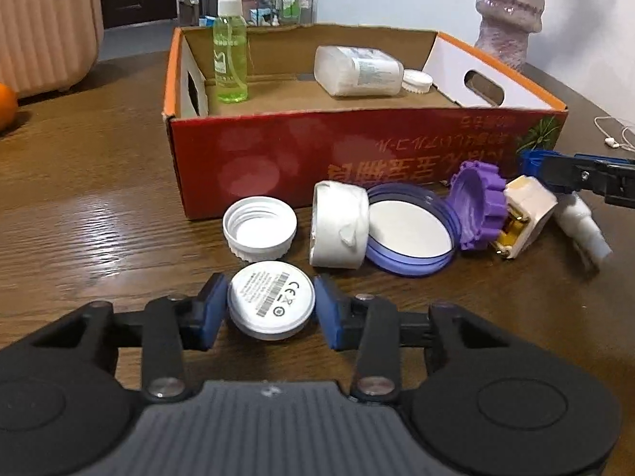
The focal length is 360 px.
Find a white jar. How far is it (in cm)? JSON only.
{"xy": [339, 223], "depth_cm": 16.3}
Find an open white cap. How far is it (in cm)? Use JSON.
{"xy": [260, 226], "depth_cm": 19.7}
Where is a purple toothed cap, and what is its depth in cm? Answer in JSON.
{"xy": [478, 212], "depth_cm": 17.8}
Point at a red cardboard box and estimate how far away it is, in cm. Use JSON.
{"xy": [322, 157], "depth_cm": 20.5}
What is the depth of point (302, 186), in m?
0.217
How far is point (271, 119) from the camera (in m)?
0.182
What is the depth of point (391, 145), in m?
0.210
